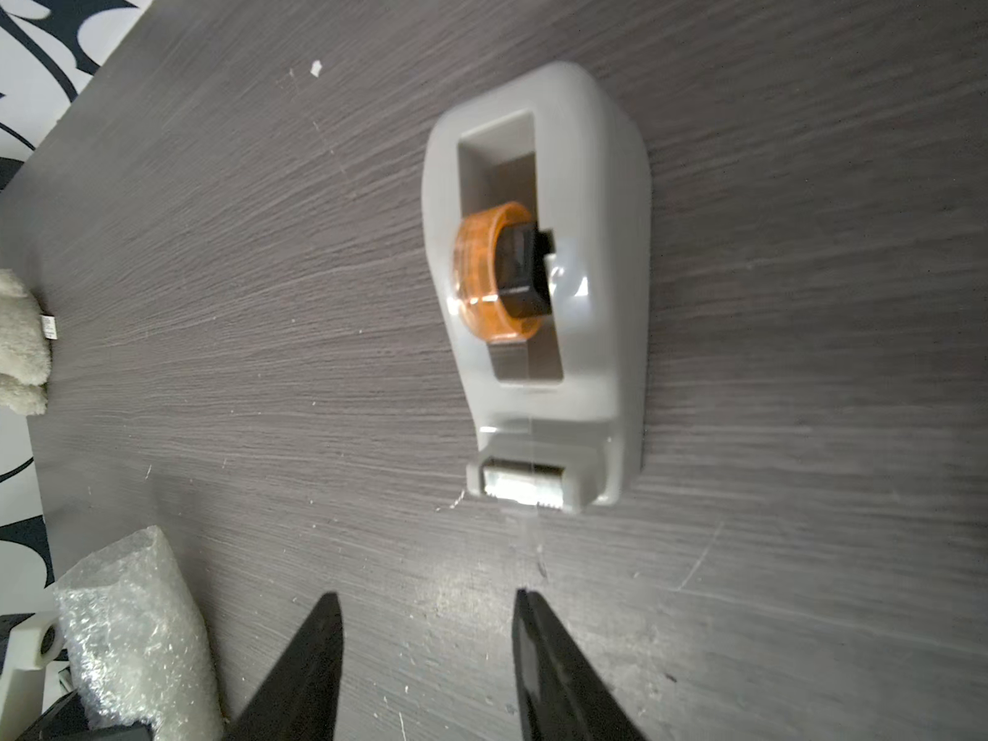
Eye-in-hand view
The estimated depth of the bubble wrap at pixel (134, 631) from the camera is 294 millimeters.
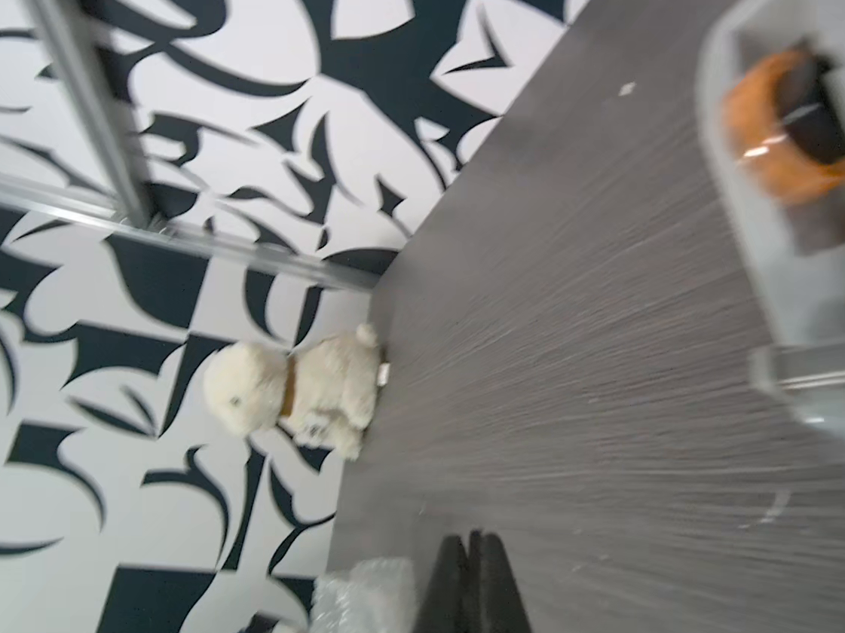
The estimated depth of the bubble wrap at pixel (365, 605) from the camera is 324 millimeters.
